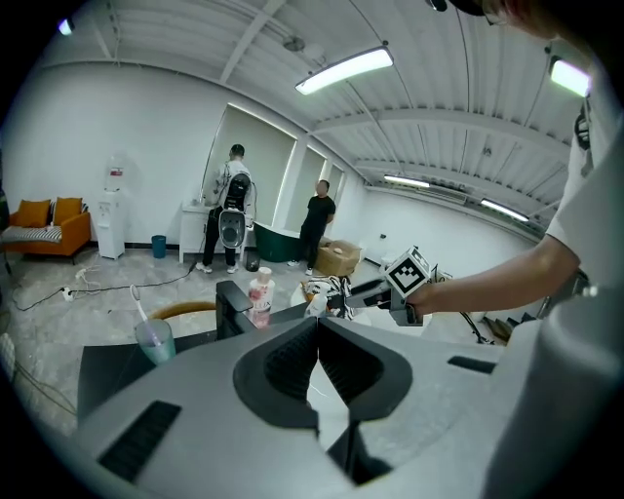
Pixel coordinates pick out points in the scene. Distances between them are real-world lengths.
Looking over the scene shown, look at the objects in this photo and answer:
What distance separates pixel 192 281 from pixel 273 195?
218.9 centimetres

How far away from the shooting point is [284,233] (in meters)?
2.77

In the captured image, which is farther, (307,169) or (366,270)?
(366,270)

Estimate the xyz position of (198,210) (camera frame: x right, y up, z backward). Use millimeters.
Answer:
(-1496, 486, -1600)

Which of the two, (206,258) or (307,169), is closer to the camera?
(206,258)

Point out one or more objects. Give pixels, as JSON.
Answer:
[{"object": "cup", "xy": [154, 340]}]

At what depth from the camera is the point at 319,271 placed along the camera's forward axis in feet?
9.26

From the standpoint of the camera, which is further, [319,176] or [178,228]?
[319,176]

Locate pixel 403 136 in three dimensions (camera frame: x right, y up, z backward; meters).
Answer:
(1.543, 1.916, -1.966)

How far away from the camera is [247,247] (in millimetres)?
2717

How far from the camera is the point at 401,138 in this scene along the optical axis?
203.7 cm

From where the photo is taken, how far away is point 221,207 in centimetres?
151.7

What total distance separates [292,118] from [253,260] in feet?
8.40

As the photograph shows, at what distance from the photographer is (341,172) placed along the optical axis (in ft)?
12.62

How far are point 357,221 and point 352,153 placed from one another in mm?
2254

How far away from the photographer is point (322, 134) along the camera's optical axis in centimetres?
264.5

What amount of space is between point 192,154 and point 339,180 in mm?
3471

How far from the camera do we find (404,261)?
0.841 ft
